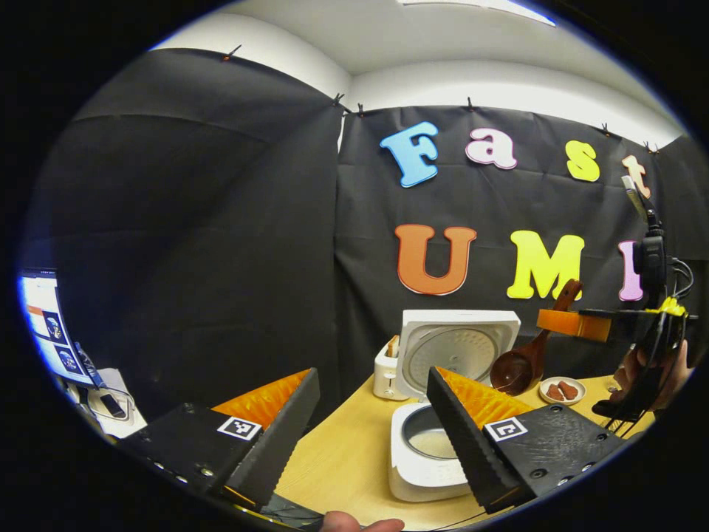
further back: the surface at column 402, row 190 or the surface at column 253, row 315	The surface at column 402, row 190
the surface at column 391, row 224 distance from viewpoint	897 millimeters
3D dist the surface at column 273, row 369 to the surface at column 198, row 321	324 millimeters
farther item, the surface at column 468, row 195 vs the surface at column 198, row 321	The surface at column 468, row 195
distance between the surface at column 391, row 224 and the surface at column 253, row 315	619 millimeters
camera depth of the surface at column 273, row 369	698 millimeters
